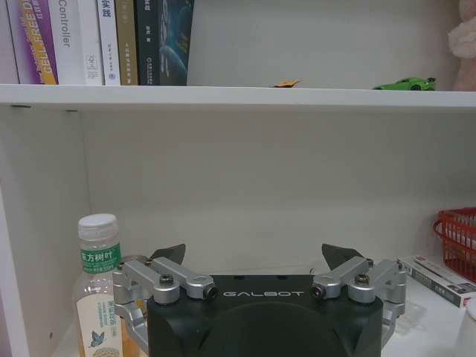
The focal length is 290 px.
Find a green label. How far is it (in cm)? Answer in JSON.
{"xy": [103, 260], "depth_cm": 31.5}
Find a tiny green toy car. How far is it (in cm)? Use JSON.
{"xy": [407, 83], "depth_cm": 40.6}
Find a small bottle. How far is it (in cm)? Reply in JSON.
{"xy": [103, 338], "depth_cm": 31.8}
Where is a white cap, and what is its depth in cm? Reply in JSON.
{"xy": [94, 227], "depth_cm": 30.7}
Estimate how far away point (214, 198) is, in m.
0.579
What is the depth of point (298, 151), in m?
0.585
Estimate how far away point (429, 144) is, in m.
0.623
